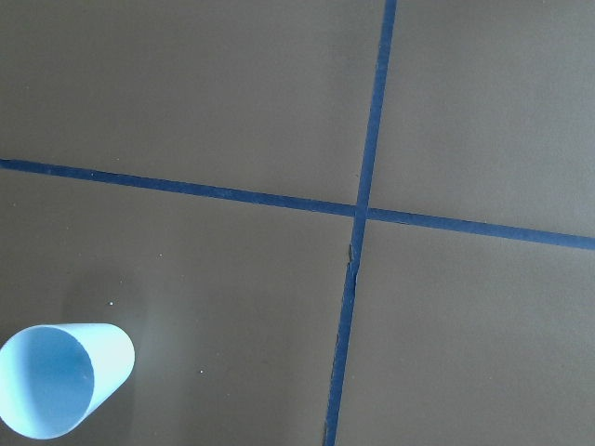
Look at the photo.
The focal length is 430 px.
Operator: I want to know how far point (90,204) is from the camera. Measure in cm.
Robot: It's about 39.0 centimetres away.
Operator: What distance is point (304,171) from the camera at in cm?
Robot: Around 37.9 centimetres.
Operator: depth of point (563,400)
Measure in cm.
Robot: 34.8 centimetres.
